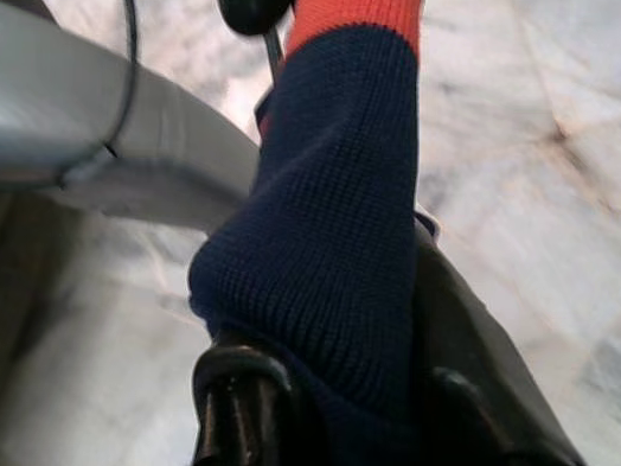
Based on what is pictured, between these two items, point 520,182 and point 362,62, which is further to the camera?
point 520,182

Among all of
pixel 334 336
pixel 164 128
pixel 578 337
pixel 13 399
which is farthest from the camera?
pixel 13 399

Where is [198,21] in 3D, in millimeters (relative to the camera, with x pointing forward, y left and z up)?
(1052, 256, 483)

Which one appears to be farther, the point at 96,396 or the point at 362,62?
the point at 96,396

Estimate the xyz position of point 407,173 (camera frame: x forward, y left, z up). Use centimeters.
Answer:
(6.7, -1.3, 0.8)

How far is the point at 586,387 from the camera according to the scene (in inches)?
26.92

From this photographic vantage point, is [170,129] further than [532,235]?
No

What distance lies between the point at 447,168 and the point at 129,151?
2.236 ft

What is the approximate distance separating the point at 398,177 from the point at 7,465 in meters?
1.022

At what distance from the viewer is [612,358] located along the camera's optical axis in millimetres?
690

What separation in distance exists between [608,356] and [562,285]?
11.1 centimetres

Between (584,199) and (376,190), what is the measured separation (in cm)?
83.7

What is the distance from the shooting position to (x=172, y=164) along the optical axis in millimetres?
281

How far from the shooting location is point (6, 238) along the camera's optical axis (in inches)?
30.52

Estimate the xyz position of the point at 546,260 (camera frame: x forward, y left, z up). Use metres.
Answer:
(0.753, -0.365, -0.041)

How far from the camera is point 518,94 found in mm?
877

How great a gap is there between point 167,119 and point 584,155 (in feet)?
2.506

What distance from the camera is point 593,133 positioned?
823mm

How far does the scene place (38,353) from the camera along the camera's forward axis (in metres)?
0.862

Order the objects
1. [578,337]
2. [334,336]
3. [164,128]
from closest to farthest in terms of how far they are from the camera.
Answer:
[334,336]
[164,128]
[578,337]

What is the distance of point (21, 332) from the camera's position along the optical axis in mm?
877

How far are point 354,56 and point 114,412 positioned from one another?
2.881ft

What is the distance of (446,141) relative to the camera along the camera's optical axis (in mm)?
864
